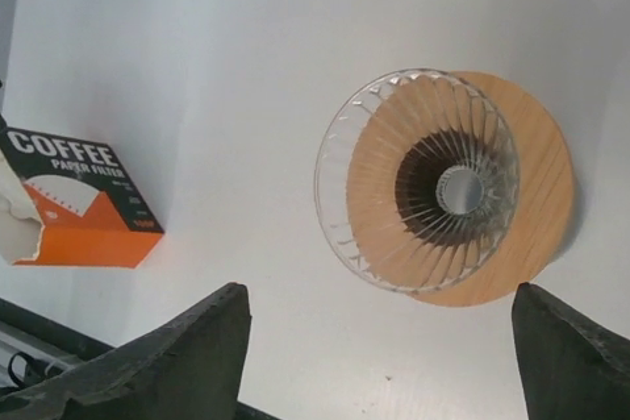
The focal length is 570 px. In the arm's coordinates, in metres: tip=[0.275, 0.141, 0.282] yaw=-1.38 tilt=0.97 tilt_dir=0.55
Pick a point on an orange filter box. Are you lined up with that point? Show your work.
Orange filter box: pixel (76, 221)
Spot straight below the gripper: (514, 261)
Gap right in the image ≈ -0.393 m
Gap up in the image ≈ 0.020 m
Image right, in the arm's axes = (cos(yaw), sin(yaw)) = (cos(-1.38), sin(-1.38)) = (0.190, -0.982)
Image up, in the arm's axes = (-sin(yaw), cos(yaw)) = (0.982, 0.190)
Move = gap right × image right + gap up × image up = -0.393 × (0.190, -0.982) + 0.020 × (0.982, 0.190) = (-0.055, 0.390) m
Goal = tip + move = (0.275, 0.141) + (-0.055, 0.390) = (0.220, 0.531) m
Length of the move = √((-0.055)² + 0.390²) = 0.394 m
Lined up (within 0.02 m)? 0.394 ≥ 0.02, so no
